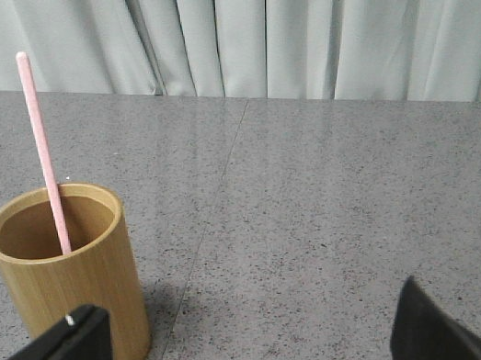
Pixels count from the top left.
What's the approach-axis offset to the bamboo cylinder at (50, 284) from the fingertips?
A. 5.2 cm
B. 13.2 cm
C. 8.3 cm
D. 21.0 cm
B. 13.2 cm
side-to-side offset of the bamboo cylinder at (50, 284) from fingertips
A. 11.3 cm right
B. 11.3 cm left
B. 11.3 cm left
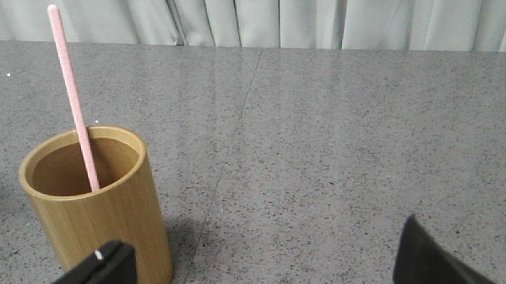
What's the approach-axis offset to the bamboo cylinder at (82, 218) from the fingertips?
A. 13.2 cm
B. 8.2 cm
A. 13.2 cm
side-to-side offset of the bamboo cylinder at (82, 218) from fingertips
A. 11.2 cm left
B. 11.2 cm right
A. 11.2 cm left
